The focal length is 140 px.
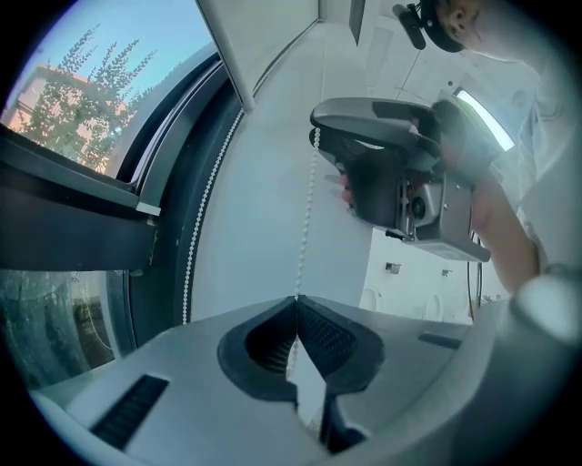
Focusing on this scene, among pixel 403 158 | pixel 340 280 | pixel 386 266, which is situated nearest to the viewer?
pixel 403 158

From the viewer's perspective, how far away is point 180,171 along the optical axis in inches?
5.97

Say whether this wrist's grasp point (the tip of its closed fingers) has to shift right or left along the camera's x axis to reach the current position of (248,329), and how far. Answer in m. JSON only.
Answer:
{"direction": "left", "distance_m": 0.030}

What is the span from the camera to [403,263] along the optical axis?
1.45 metres

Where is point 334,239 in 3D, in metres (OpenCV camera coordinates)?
(0.051, 0.010, 0.162)

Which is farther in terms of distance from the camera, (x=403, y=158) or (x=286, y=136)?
(x=286, y=136)

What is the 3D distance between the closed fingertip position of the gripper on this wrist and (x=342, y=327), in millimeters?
52

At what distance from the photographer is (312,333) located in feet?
0.28

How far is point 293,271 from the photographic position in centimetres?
16.6

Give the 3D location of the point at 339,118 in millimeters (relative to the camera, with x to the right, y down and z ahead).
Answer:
(37, -87, 85)

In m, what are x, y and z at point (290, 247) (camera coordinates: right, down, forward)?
(-0.002, 0.020, 0.168)

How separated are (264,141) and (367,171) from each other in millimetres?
160

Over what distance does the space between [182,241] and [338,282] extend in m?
0.20

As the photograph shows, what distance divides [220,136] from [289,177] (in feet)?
0.41

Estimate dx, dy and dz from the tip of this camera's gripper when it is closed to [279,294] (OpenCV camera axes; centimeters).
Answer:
(-2.4, 2.7, 5.4)

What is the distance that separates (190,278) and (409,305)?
7.298ft

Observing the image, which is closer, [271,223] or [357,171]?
[357,171]

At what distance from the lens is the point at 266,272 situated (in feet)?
0.55

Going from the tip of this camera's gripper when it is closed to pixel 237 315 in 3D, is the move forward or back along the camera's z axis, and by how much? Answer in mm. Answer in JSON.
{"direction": "back", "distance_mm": 39}

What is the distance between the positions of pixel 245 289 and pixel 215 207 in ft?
0.41

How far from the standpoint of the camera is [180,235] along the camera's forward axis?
0.468 feet

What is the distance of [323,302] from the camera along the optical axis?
91 mm

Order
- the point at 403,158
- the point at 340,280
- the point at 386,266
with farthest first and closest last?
the point at 386,266 > the point at 340,280 > the point at 403,158

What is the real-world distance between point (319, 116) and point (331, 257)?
14.4 centimetres

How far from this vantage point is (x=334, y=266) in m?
0.16

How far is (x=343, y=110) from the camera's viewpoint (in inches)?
3.26

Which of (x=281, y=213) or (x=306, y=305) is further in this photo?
(x=281, y=213)
